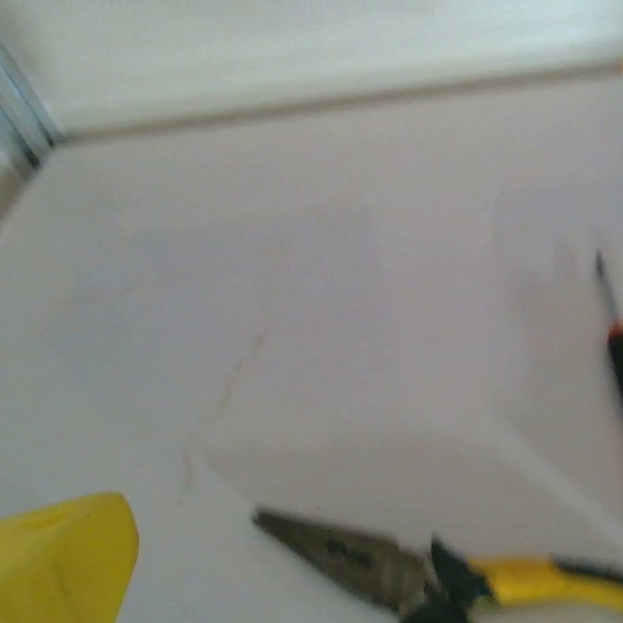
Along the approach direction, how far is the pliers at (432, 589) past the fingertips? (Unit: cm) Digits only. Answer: 5.1
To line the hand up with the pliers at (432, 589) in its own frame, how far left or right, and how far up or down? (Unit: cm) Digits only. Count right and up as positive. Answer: [+1.1, -8.4]
